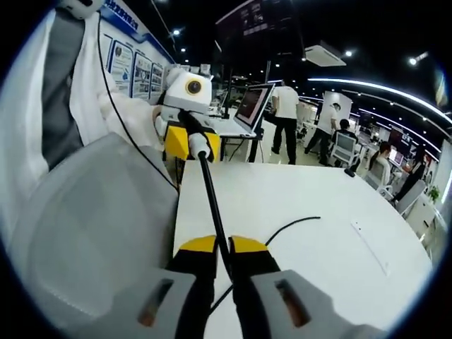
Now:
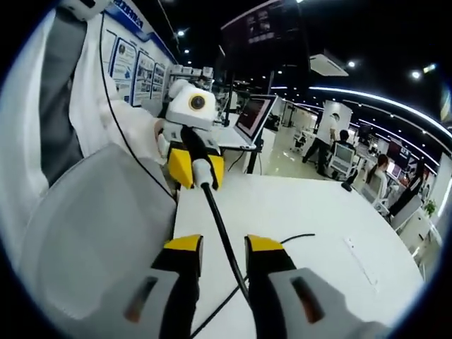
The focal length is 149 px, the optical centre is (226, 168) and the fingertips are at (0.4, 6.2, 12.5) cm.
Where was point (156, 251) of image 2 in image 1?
[158, 243]
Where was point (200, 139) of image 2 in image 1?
[197, 120]
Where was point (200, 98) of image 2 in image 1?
[196, 83]
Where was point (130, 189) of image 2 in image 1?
[130, 177]
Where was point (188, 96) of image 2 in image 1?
[185, 81]
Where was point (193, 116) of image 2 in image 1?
[189, 100]
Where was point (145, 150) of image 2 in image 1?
[145, 137]
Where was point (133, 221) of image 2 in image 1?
[134, 210]
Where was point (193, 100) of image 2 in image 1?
[190, 85]
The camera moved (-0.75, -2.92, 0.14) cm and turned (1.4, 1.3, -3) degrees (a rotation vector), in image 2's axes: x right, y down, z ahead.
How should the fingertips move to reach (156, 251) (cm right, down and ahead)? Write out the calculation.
In image 1: (158, 243)
Lens distortion: too large to triangulate
Depth by eye ~ 27.1 cm
Right of the camera ~ -15.7 cm
Down from the camera ~ 18.6 cm
From the fingertips = (right, down, depth) - fingertips = (-15.7, 18.6, 27.1) - (0.4, 6.2, 12.5) = (-16.1, 12.4, 14.6) cm
If I closed now, would that point be between the fingertips? no
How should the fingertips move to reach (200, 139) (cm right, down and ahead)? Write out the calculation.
In image 1: (197, 120)
Lens distortion: too large to triangulate
Depth by eye ~ 21.6 cm
Right of the camera ~ -3.8 cm
Down from the camera ~ -4.4 cm
From the fingertips = (right, down, depth) - fingertips = (-3.8, -4.4, 21.6) - (0.4, 6.2, 12.5) = (-4.2, -10.6, 9.1) cm
If I closed now, would that point be between the fingertips? no
